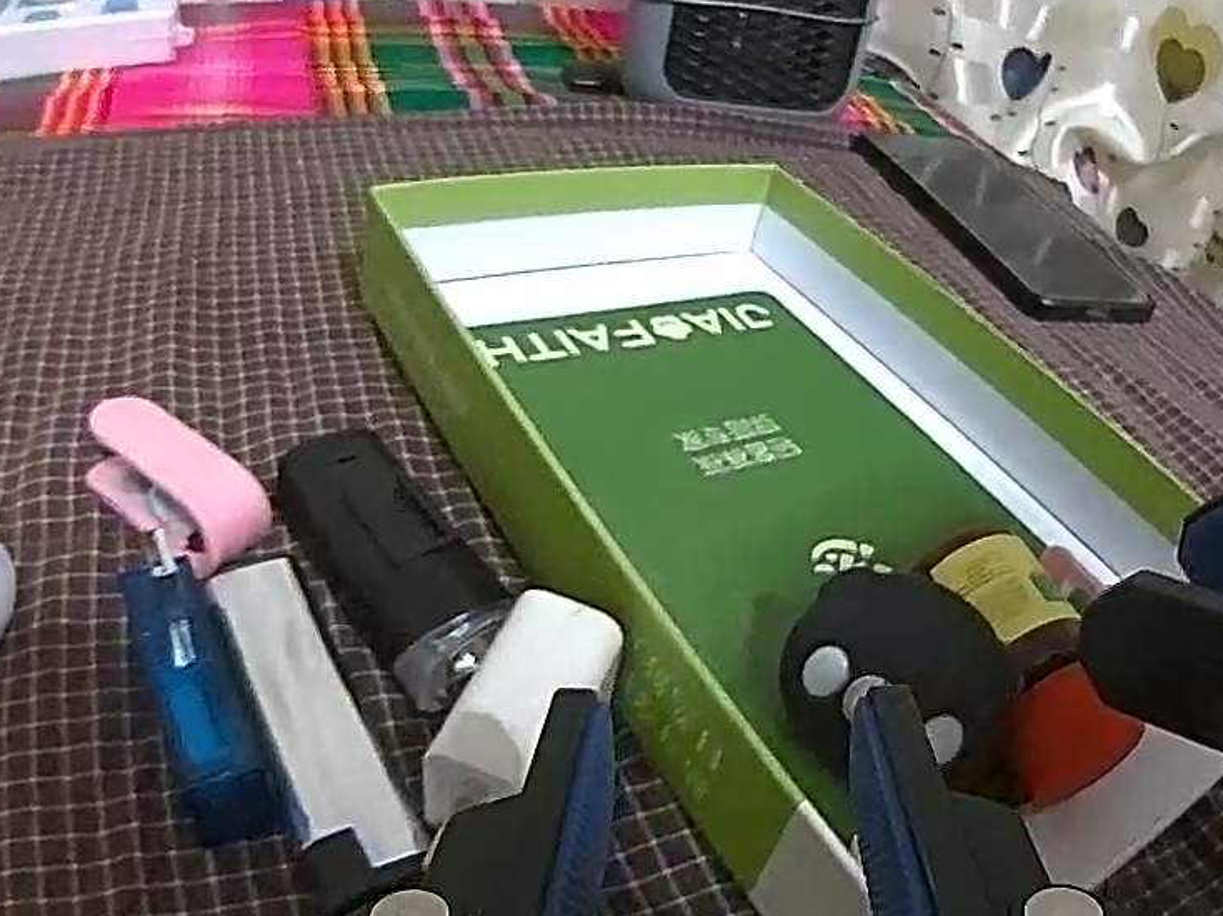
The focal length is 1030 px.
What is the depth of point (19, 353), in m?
0.235
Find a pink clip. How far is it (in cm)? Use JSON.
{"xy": [174, 470], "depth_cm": 19.0}
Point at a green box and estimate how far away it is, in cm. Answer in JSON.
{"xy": [557, 288], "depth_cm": 31.0}
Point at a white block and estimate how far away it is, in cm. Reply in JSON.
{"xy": [517, 682], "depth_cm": 16.3}
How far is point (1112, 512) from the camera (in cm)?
26.2
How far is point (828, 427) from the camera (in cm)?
28.8
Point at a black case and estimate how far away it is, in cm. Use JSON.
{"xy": [382, 547], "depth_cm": 19.3}
